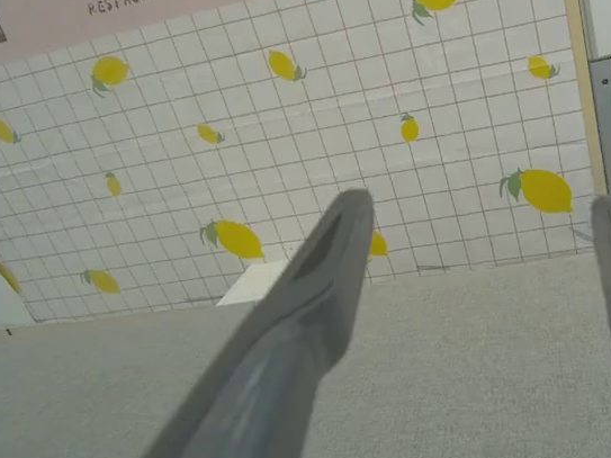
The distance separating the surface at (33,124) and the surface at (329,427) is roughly 103.3 cm.
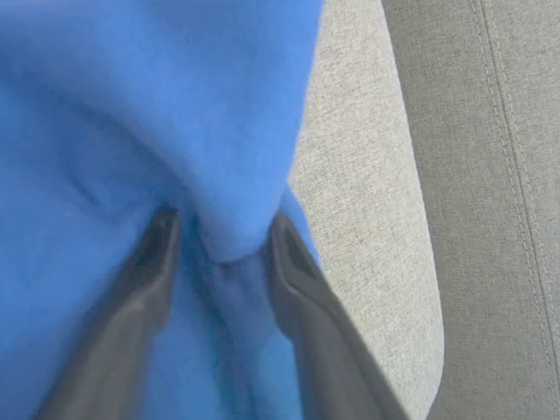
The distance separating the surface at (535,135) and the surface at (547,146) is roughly 1.0 cm.
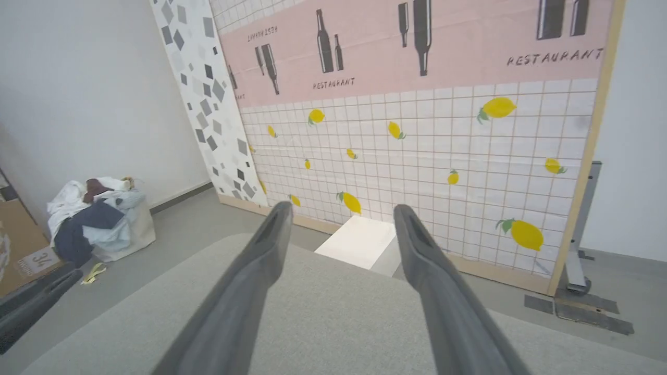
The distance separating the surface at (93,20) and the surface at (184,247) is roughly 144.6 cm.
